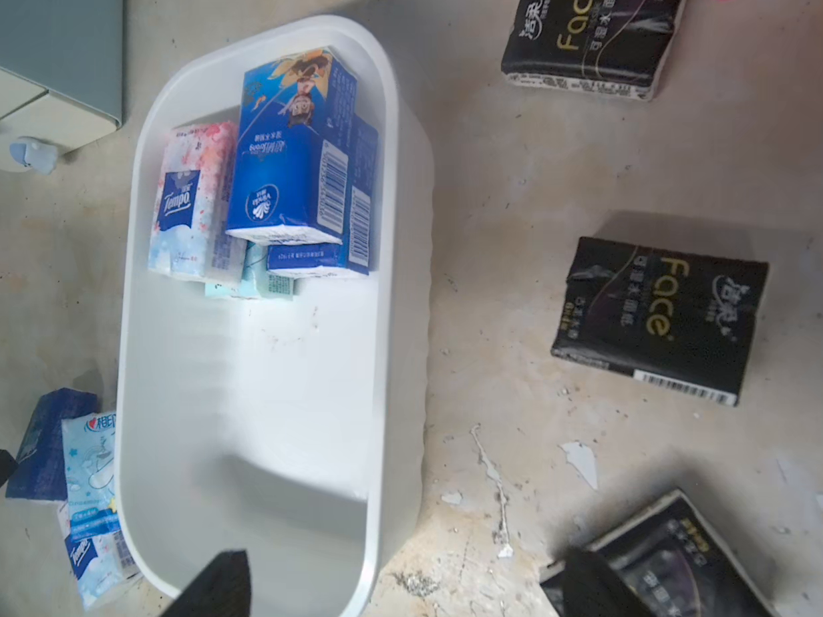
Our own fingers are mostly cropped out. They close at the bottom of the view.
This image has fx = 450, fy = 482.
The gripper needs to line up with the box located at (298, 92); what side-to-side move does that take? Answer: left 1.5 inches
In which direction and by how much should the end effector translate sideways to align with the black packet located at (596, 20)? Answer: right 3.1 inches
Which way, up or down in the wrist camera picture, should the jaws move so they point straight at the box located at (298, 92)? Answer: up
